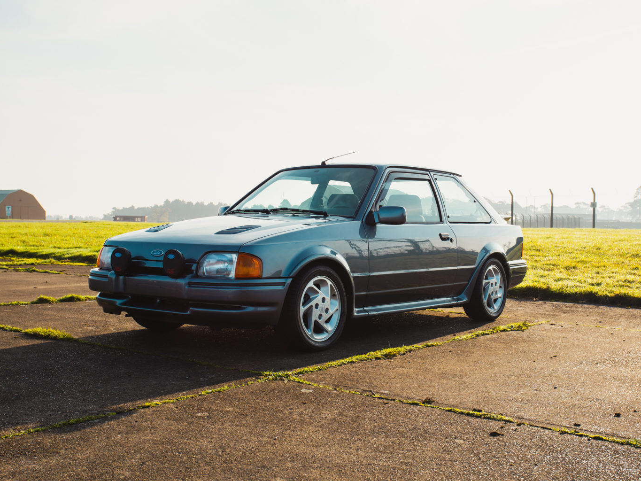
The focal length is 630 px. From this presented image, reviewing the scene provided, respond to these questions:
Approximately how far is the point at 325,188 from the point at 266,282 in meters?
1.75

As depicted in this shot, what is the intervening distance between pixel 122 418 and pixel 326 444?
3.67ft

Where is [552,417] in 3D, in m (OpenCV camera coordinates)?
(1.28, 0.97, 3.44)

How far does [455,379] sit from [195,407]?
1768 millimetres

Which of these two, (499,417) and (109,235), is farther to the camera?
(109,235)

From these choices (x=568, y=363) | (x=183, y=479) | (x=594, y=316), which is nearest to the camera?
(x=183, y=479)

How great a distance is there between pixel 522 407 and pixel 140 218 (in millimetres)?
74978

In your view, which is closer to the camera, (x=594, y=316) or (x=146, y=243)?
(x=146, y=243)

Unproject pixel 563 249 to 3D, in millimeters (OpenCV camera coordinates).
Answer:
(5875, 210, 15115)

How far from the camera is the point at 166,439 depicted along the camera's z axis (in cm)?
302

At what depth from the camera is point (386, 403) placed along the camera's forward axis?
145 inches

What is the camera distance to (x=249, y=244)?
15.5 ft

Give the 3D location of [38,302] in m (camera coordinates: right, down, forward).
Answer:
(-3.31, 0.73, 7.50)

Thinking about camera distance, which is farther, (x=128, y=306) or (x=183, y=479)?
(x=128, y=306)

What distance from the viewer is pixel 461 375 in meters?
4.36

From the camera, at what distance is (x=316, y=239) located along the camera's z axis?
510 centimetres

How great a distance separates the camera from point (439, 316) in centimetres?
735

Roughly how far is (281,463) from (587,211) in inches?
1341

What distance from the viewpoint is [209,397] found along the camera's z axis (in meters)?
3.74

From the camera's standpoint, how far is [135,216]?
80.1 meters

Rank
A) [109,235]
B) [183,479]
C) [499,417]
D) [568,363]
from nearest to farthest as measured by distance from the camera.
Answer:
[183,479]
[499,417]
[568,363]
[109,235]

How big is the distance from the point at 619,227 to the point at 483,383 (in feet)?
188

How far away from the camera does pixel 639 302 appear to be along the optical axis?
8.36 m
